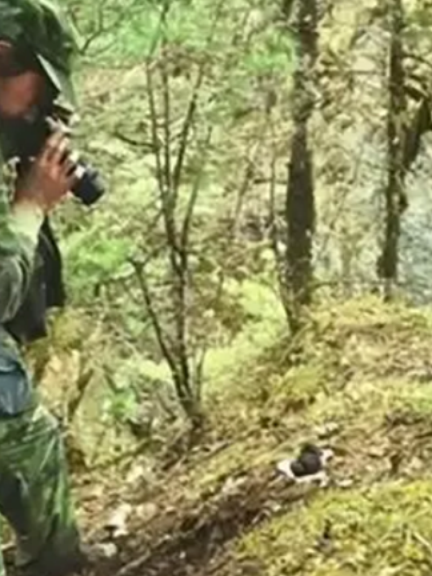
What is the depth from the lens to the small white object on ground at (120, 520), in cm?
504.7
